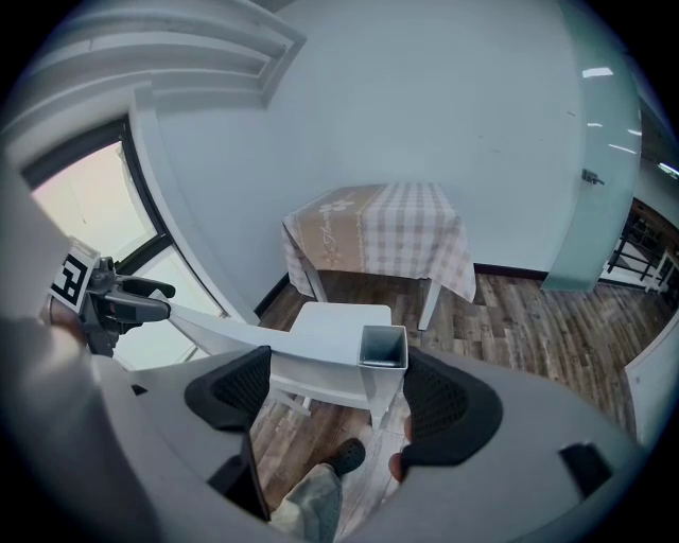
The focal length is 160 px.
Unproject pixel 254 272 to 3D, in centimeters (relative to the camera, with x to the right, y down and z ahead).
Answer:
(-64.9, 1.6, 116.5)

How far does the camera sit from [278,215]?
1323 mm

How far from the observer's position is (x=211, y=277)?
83.5 cm

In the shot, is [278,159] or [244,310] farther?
[278,159]

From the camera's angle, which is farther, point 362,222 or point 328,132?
point 328,132

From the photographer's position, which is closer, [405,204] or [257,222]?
[405,204]

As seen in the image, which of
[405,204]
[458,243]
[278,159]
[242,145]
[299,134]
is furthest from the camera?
[278,159]

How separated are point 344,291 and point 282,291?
595 mm

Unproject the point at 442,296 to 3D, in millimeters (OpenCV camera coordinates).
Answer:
(791, 199, 1076)

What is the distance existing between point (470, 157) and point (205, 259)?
1749 millimetres

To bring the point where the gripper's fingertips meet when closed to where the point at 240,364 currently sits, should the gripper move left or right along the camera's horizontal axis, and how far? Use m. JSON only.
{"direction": "left", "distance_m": 0.036}

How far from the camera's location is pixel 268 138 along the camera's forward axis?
106.0cm

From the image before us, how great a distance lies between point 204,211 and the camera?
0.75 m

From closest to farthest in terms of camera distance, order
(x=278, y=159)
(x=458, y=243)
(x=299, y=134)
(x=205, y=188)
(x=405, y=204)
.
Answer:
(x=458, y=243)
(x=405, y=204)
(x=205, y=188)
(x=299, y=134)
(x=278, y=159)

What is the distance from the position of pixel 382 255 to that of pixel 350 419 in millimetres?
806

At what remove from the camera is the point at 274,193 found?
1.24 metres

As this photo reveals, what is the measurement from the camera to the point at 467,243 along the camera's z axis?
467 mm

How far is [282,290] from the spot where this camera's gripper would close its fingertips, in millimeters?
1480

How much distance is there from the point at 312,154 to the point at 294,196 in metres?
0.43

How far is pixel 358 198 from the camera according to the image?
0.79 meters

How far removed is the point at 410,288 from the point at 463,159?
99.7 centimetres

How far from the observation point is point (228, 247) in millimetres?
938

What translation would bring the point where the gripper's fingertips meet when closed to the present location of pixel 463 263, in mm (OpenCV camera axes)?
(462, -76, 390)

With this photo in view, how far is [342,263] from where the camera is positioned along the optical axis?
30.83 inches

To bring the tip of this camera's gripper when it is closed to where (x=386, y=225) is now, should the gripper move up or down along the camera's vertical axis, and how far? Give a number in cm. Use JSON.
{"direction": "up", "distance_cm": 22.3}

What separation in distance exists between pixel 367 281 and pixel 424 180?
0.89 m

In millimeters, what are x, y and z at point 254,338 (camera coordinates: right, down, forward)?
(-59, 49, 101)
